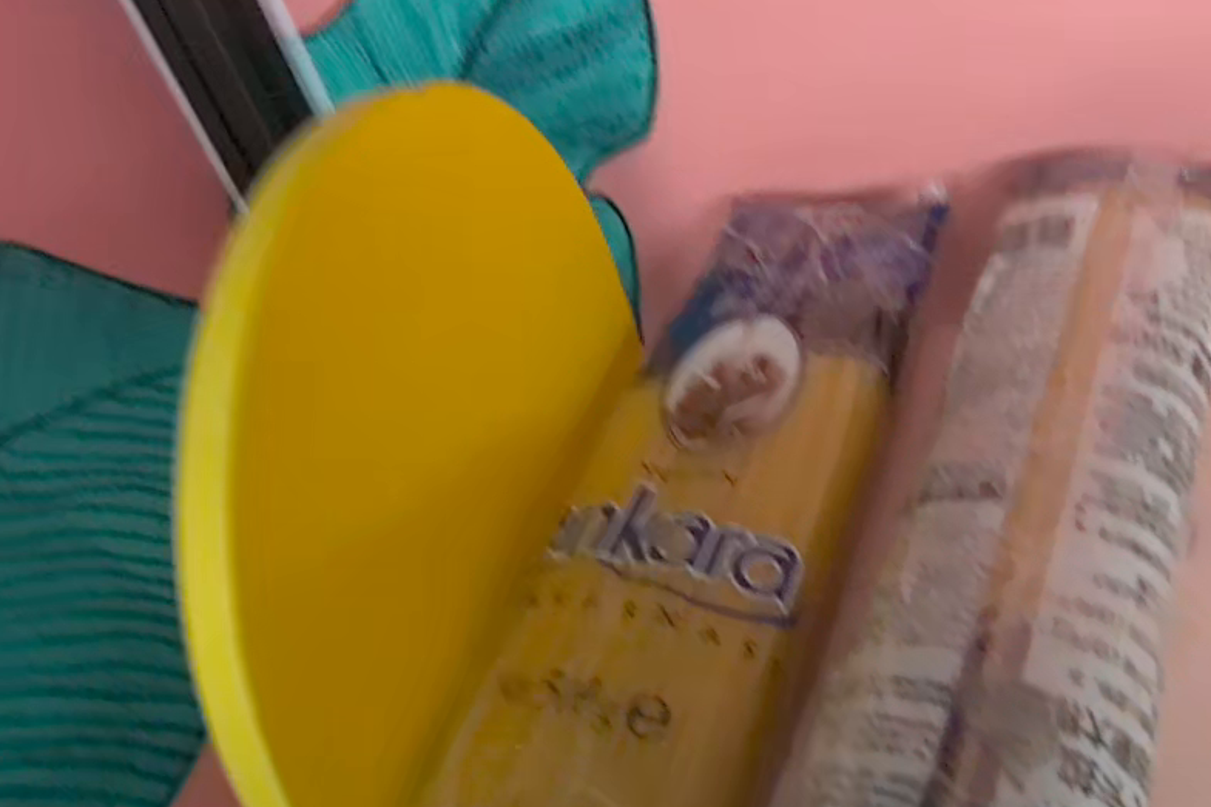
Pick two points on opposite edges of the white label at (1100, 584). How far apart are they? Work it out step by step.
Physical span ~ 2.7 cm
Edge pixels: (1046, 575), (1172, 596)
Apparent span = sqrt((1172 - 1046)**2 + (596 - 575)**2) = 128 px
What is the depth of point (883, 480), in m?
0.261
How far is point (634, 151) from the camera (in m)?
0.409
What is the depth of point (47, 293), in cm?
34.3
